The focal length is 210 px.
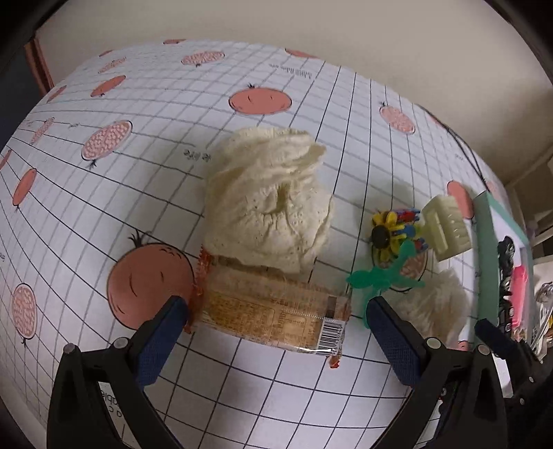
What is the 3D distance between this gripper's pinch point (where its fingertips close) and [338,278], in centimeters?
4.9

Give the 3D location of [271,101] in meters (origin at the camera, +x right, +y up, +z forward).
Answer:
(-0.004, 0.156, 0.207)

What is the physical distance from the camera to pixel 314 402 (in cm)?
11.2

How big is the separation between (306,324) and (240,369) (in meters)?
0.055

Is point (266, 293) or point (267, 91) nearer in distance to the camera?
point (266, 293)

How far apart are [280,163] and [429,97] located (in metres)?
0.458

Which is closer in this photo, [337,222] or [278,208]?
[278,208]

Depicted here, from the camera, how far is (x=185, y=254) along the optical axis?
138 millimetres

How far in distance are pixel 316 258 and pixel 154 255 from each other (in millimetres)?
117

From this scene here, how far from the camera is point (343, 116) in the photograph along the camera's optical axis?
21.4 centimetres

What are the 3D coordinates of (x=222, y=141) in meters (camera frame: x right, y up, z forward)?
(-0.048, 0.088, 0.176)

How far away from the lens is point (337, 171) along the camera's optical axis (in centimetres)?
18.0

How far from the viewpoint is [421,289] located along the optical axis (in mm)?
136

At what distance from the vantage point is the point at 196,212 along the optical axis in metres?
0.149

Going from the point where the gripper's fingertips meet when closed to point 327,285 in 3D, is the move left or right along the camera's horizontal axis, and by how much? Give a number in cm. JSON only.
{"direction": "right", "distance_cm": 3.7}

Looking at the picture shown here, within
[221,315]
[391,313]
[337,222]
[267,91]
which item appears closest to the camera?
[391,313]

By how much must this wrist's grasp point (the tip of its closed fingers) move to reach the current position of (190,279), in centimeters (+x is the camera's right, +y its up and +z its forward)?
(-5.6, 0.6, 0.2)

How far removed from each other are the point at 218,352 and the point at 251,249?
7.1 cm

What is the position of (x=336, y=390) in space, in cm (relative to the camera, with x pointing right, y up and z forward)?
(4.4, -10.8, 11.7)

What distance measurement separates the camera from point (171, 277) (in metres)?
0.131

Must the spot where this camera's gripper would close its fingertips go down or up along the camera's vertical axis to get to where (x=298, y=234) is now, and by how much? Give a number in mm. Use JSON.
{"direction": "up", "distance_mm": 36}

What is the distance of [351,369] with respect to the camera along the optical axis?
0.123 m

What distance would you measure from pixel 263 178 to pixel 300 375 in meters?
0.129

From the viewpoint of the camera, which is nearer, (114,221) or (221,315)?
(221,315)

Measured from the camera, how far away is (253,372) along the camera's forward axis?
0.383 ft

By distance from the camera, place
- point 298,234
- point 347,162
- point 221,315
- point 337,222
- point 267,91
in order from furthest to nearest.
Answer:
point 267,91 → point 347,162 → point 337,222 → point 298,234 → point 221,315

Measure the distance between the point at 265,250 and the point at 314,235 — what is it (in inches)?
1.21
